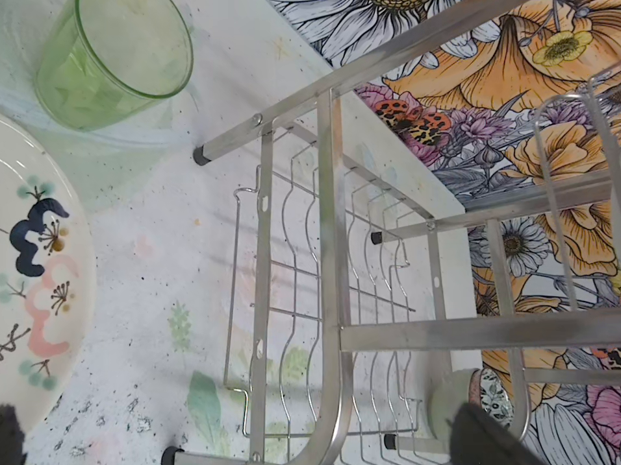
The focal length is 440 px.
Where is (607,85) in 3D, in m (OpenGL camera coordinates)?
(0.420, 0.204, -0.695)

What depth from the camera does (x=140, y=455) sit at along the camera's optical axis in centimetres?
30.0

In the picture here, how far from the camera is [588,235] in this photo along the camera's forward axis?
2.925 ft

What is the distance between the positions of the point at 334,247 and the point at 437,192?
642 mm

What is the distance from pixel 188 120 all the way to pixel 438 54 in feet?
1.360

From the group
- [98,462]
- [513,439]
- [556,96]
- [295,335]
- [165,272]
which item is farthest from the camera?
[556,96]

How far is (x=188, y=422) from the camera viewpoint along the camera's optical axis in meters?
0.334

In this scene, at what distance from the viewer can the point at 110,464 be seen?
281 mm

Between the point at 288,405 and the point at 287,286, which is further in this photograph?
the point at 287,286

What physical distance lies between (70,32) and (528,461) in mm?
259

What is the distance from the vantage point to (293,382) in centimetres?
44.0

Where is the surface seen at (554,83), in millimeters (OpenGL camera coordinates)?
(349, 210, -693)

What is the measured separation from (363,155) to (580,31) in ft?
1.013

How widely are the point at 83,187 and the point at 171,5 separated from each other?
13.6cm

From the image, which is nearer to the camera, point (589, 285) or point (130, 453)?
point (130, 453)

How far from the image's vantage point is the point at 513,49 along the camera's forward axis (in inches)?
25.07

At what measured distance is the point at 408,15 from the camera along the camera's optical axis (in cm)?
58.7

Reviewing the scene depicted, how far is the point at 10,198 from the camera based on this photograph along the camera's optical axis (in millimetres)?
248

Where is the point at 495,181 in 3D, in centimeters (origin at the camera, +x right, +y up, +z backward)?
(35.3, 10.0, -93.0)

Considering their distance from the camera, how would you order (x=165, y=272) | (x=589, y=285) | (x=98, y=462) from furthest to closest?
(x=589, y=285) > (x=165, y=272) > (x=98, y=462)

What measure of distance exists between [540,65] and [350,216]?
0.347 meters

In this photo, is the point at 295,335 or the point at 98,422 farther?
the point at 295,335

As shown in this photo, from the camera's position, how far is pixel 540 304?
900 millimetres
